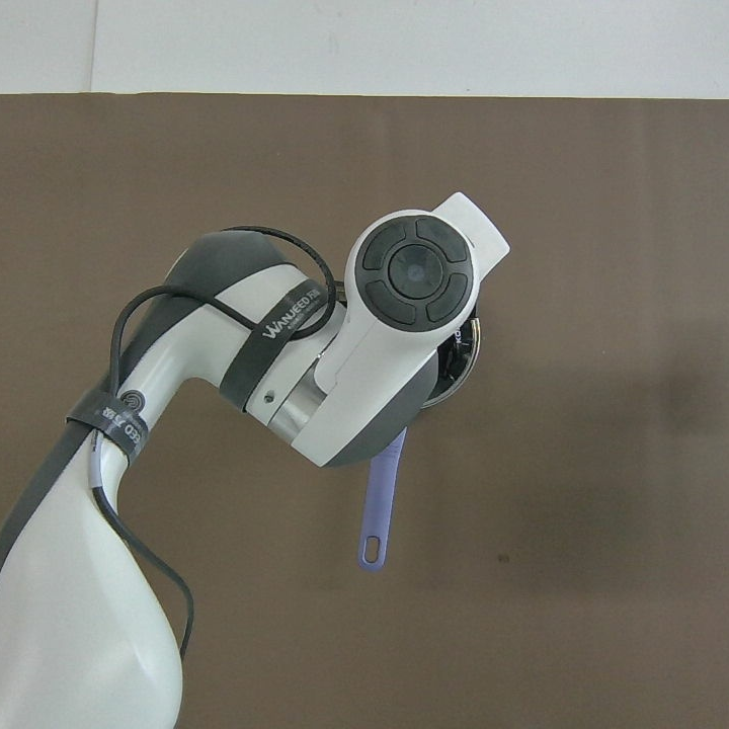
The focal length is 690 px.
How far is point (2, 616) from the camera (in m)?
0.349
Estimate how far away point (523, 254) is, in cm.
90.1
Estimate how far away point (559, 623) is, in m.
0.845
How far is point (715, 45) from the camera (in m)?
0.954
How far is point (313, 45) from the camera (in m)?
0.939
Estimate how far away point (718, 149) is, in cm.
92.6
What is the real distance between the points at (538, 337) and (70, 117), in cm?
68.4
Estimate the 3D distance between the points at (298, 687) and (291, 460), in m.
0.269
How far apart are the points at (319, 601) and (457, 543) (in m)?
0.182
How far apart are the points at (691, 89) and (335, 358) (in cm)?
77.5
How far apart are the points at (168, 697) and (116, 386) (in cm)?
17.3
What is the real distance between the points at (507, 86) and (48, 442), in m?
0.753
